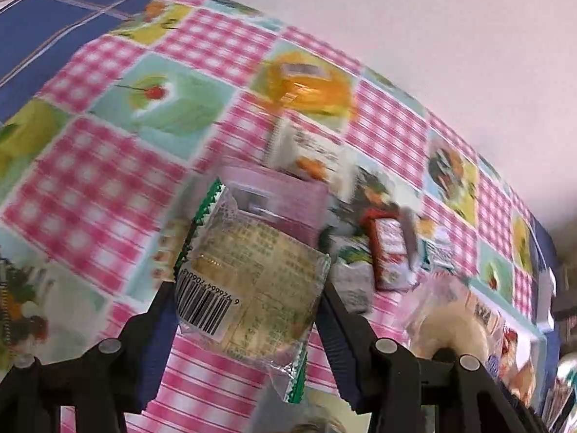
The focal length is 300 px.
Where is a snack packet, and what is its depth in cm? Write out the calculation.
Position in the image: (249, 285)
Opposite edges: (181, 251), (316, 304)
Apparent size = √((316 − 181)² + (304 − 251)²) = 145 px
Real size ≈ 5.4 cm
Depth = focal length × real size ÷ apparent size = 300 × 5.4 ÷ 145 = 11.2 cm
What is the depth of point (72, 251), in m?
0.200
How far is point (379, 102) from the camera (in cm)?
36.2
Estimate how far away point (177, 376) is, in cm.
18.6
